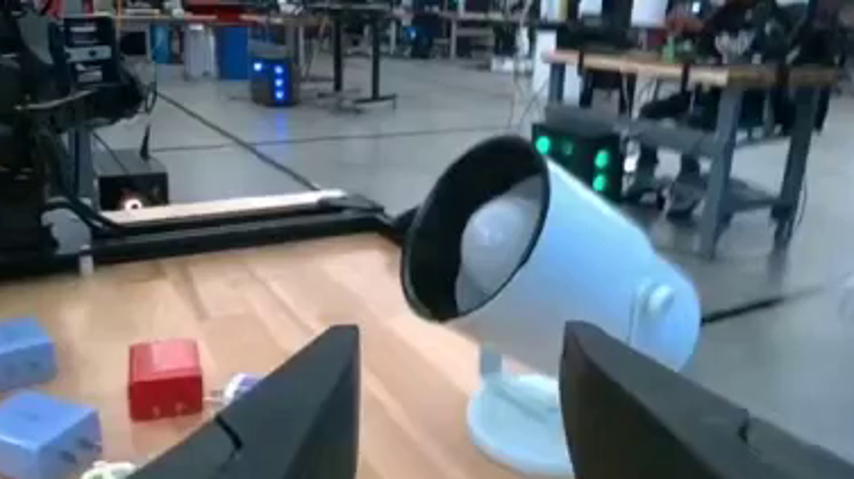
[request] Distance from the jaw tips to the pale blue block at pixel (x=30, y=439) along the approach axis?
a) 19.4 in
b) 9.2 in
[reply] b
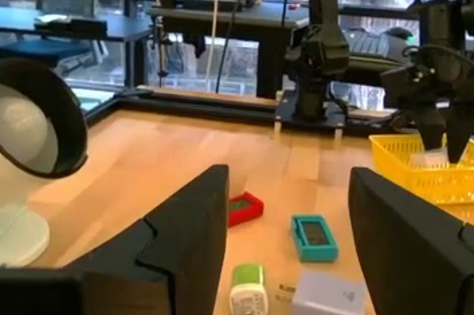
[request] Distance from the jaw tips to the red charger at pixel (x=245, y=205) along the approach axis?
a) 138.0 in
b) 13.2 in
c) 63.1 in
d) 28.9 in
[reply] b
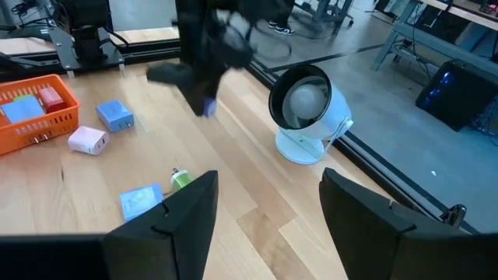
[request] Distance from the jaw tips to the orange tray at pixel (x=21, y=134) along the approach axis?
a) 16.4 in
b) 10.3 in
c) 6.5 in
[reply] b
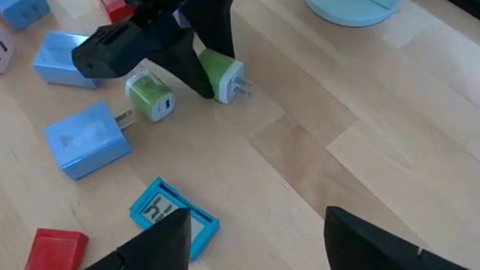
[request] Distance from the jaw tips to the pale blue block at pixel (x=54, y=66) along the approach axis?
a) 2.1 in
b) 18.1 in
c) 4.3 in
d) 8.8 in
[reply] d
